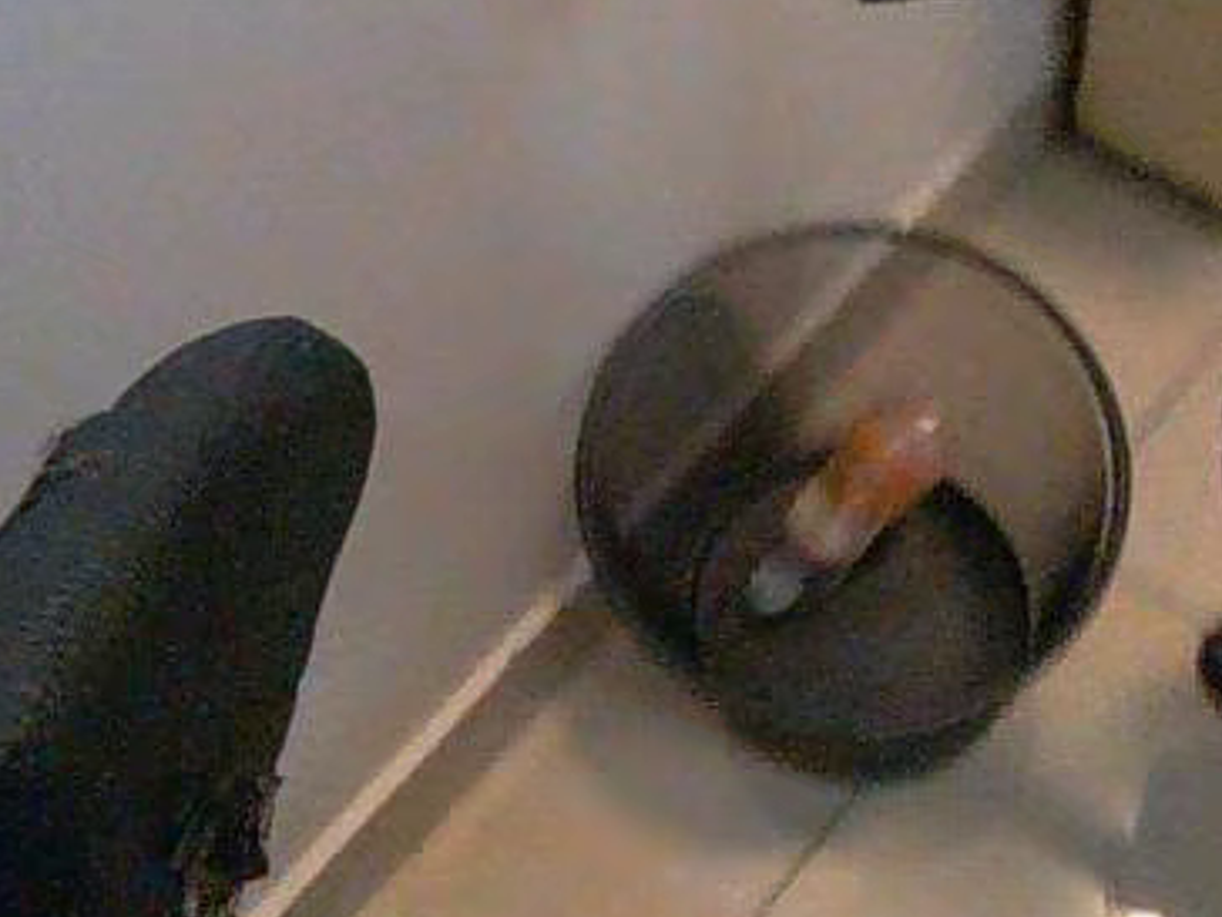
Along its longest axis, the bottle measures 16.3 centimeters.
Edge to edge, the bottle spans 5.2 centimeters.
